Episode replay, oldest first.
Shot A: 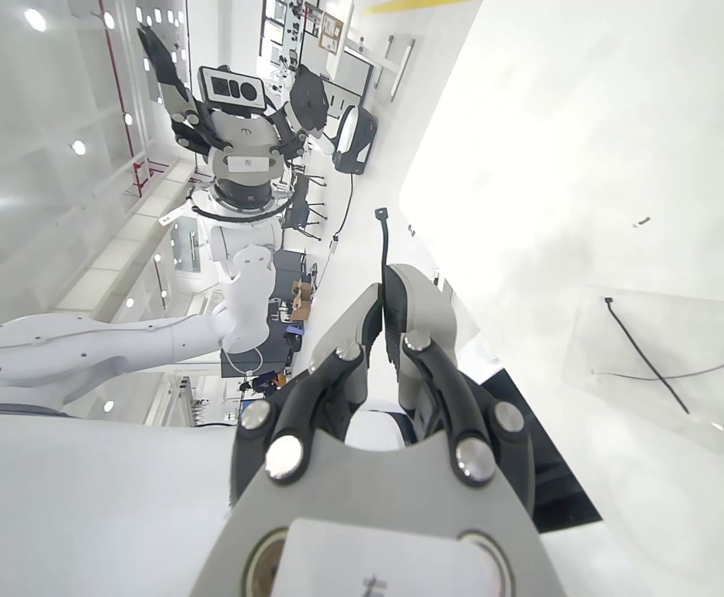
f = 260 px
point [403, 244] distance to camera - 2.02 metres
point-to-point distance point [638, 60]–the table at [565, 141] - 0.08 metres
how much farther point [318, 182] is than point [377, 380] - 2.83 metres
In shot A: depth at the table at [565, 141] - 0.29 metres
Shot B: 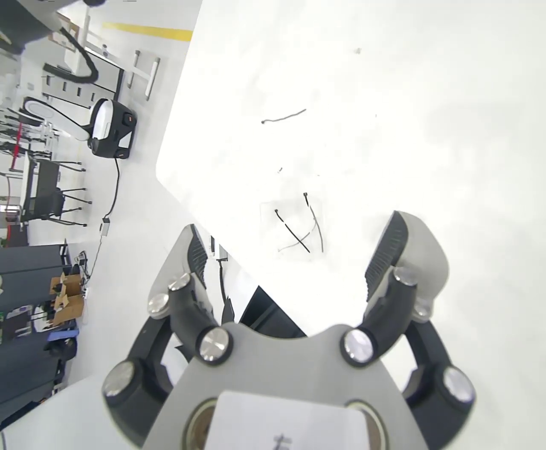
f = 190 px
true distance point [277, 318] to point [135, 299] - 2.48 metres
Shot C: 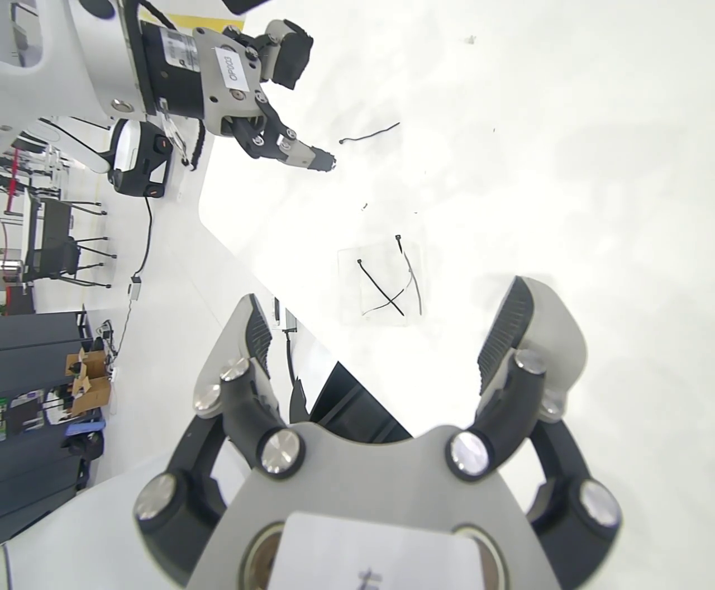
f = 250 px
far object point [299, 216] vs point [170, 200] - point [170, 200]
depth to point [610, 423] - 0.20 metres
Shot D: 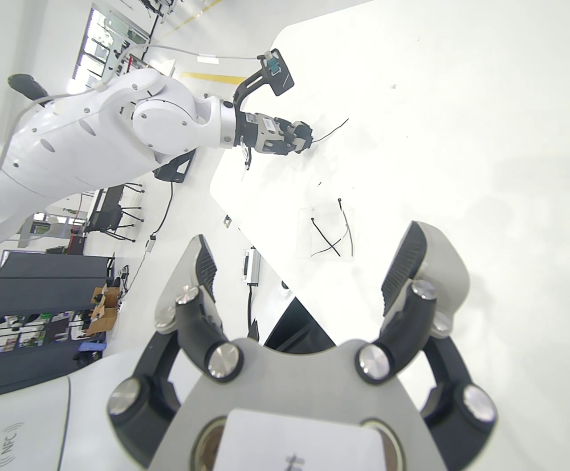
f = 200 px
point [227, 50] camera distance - 2.84 metres
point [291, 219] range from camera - 0.43 metres
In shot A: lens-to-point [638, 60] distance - 0.24 metres
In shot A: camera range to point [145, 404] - 5.03 metres
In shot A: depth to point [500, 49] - 0.40 metres
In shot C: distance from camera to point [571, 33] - 0.22 metres
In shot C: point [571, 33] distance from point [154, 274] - 3.55 metres
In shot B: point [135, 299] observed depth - 2.29 metres
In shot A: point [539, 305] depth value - 0.30 metres
